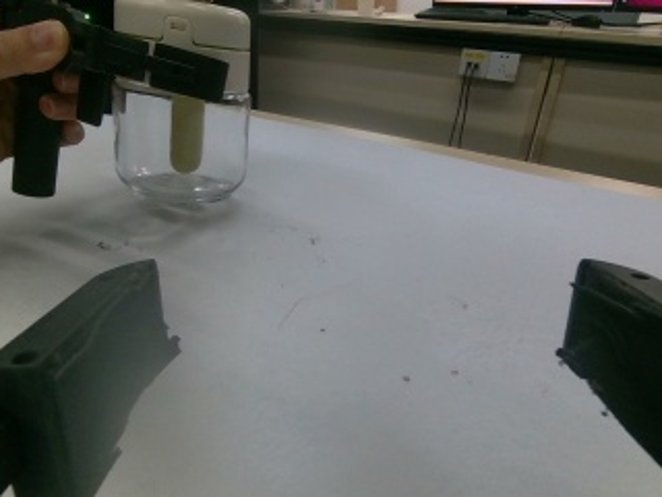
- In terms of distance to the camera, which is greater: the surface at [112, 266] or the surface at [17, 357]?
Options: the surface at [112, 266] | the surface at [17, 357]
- the surface at [112, 266]
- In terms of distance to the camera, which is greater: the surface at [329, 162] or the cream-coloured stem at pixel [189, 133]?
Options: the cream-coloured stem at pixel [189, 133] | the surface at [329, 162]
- the surface at [329, 162]
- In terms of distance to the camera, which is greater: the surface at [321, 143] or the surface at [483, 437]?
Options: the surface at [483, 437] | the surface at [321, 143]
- the surface at [321, 143]
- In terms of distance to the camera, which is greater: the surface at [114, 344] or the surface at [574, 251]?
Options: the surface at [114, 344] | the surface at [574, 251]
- the surface at [574, 251]
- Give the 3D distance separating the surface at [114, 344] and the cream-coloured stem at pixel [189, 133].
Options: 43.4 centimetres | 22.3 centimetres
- 22.3 centimetres
